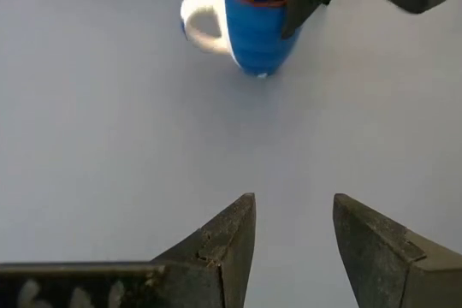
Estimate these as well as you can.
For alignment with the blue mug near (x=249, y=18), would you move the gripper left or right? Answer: Easy: left.
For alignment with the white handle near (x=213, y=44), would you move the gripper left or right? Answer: Easy: left.
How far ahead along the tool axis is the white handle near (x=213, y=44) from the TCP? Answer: About 7.8 in.
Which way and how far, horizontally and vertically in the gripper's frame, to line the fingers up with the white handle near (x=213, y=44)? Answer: The gripper should go 2.6 in to the left and 2.6 in up.
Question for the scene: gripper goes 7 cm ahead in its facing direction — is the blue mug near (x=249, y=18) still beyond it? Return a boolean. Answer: true
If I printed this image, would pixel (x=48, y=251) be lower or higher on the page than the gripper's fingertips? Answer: In the image, pixel (x=48, y=251) appears lower than the gripper's fingertips.
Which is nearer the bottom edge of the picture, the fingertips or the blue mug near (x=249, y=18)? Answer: The fingertips are closer to the bottom edge than the blue mug near (x=249, y=18).
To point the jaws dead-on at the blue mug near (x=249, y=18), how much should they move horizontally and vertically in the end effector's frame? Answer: The sideways and vertical offset from the gripper's axis to the blue mug near (x=249, y=18) is 1.0 in to the left and 3.3 in up.
